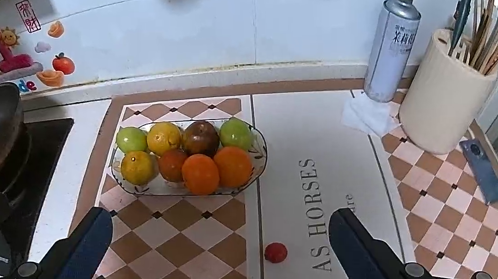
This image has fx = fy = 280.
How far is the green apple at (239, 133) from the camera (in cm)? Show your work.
Actual size ≈ 5.6 cm
Opposite edges: (219, 130), (252, 136)
Apparent size = √((252 − 219)² + (136 − 130)²) = 34 px
Depth = focal length × actual size ÷ apparent size = 280 × 5.6 ÷ 34 = 46.1 cm
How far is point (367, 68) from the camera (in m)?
0.553
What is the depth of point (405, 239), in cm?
35.9
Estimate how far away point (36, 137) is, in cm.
60.3
